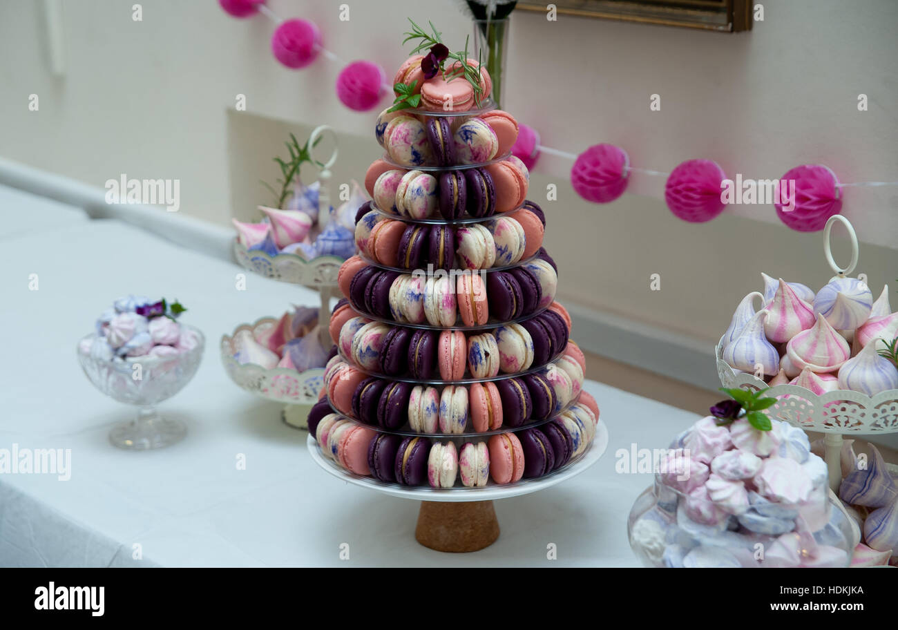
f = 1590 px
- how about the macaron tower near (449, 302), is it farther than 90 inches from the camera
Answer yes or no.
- no
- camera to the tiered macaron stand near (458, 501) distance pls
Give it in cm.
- It's 159.0 centimeters away.
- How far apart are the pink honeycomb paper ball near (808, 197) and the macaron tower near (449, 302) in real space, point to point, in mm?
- About 561 millimeters.
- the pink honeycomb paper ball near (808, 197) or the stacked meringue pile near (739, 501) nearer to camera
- The stacked meringue pile, I think.
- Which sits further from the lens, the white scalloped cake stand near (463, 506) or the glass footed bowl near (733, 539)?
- The white scalloped cake stand, by depth.
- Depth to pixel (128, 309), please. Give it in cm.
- About 184.8 centimeters from the camera.
